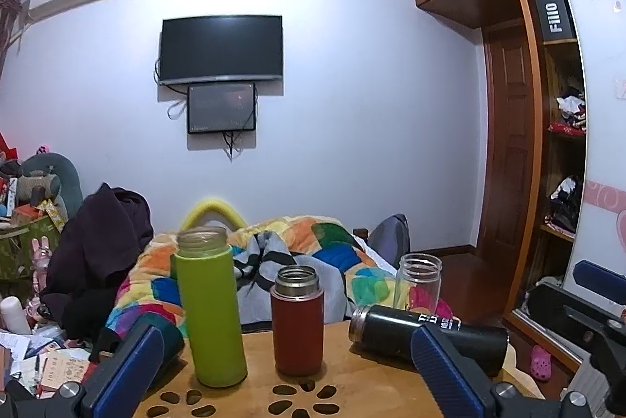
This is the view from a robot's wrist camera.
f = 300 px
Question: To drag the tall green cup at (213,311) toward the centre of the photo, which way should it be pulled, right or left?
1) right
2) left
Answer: 1)

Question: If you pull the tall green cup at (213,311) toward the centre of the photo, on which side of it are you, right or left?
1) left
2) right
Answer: 2)

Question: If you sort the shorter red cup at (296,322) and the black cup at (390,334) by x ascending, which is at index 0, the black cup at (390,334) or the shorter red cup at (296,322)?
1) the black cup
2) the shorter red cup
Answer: 2)

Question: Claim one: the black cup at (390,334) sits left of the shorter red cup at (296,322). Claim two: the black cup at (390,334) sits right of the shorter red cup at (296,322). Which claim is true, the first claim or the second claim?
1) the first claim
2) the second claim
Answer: 2)

